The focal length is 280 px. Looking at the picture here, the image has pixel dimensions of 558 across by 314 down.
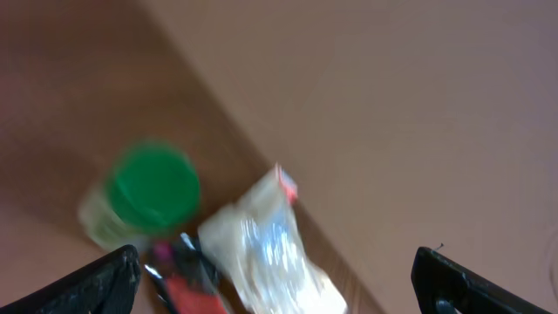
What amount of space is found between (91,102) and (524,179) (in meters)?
0.52

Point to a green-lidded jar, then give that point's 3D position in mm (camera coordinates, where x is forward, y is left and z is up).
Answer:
(149, 196), at (211, 95, -30)

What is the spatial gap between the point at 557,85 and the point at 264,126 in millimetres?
363

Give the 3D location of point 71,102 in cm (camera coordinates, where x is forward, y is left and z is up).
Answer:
(28.8, 21.1, 5.5)

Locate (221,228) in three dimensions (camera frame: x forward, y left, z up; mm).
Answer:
(315, 61, -81)

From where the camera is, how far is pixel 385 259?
1.515ft

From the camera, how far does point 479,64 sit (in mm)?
325

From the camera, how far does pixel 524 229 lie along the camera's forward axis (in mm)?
366

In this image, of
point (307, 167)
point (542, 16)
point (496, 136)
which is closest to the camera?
point (542, 16)

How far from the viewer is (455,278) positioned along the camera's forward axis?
0.240 ft

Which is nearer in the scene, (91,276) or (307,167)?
(91,276)

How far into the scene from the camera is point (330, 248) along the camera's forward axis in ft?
1.57

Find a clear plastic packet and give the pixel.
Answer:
[271, 253]

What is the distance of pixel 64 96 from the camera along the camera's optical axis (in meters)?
0.29

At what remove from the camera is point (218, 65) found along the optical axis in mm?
459

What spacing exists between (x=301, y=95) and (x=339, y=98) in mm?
58

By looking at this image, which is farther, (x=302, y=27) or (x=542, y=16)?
(x=302, y=27)

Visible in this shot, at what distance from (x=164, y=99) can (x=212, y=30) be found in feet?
0.47

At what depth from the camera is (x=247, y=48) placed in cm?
43.3
